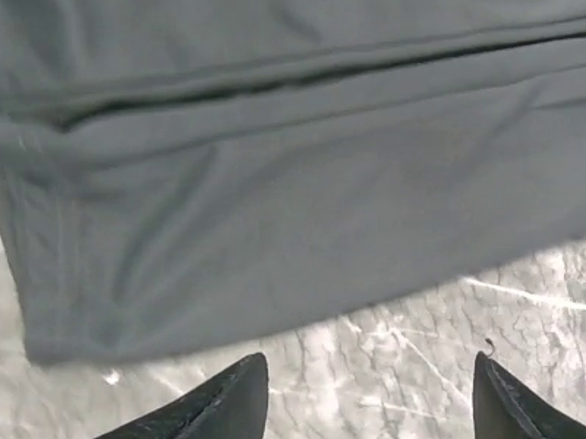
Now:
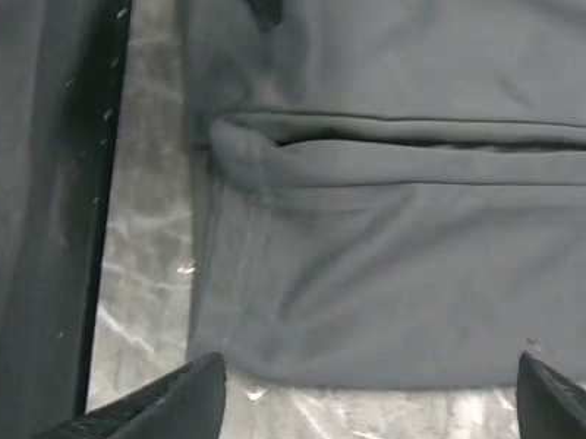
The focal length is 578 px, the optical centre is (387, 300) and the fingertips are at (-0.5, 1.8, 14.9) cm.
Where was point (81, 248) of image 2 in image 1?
out of view
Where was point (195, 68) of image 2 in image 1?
out of view
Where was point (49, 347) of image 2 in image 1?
out of view
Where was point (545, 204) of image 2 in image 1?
[350, 132]
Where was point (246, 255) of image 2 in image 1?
[62, 248]
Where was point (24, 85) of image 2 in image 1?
out of view
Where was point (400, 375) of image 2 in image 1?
[249, 326]
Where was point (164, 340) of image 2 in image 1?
[4, 349]
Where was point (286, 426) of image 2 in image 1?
[150, 399]
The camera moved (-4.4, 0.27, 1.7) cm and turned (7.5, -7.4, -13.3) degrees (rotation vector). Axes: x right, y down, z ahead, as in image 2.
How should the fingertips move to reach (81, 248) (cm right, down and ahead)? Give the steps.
Same point in image 1: out of view, so can't triangulate
Estimated depth ≈ 25.9 cm
Right of the camera ≈ -13.9 cm
Down from the camera ≈ -2.4 cm
Offset = (right, down, depth) - fingertips = (-13.9, -2.4, 25.9) - (-0.5, 1.8, 14.9) = (-13.4, -4.2, 11.0) cm
Between the fingers? no
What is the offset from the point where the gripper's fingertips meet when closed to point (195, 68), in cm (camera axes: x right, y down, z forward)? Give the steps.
Same point in image 1: out of view, so can't triangulate
Estimated depth ≈ 26.3 cm
Right of the camera ≈ -8.8 cm
Down from the camera ≈ -10.7 cm
Offset = (right, down, depth) - fingertips = (-8.8, -10.7, 26.3) - (-0.5, 1.8, 14.9) = (-8.3, -12.5, 11.4) cm
Between the fingers? no
